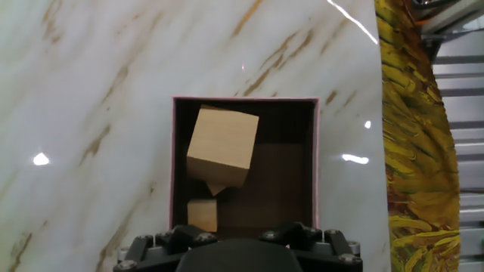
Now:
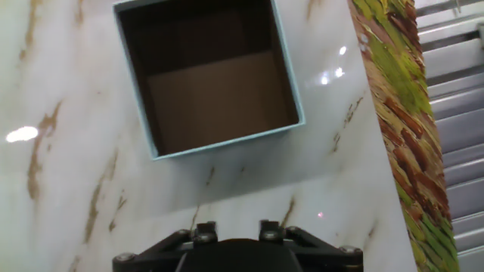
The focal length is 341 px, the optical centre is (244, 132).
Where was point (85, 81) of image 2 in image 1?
out of view
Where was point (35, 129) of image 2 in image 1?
out of view
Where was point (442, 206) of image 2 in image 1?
out of view
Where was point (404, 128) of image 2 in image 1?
out of view
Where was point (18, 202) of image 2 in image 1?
out of view
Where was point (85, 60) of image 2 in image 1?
out of view
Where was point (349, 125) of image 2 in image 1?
out of view
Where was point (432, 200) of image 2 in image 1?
out of view
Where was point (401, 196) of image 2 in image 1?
out of view
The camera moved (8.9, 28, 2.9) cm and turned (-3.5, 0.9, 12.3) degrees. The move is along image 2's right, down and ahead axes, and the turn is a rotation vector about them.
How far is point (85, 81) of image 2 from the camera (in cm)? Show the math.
Same point in image 1: out of view, so can't triangulate
Depth ≈ 36.9 cm
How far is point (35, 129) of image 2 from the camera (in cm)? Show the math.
Same point in image 1: out of view, so can't triangulate
Depth ≈ 36.8 cm
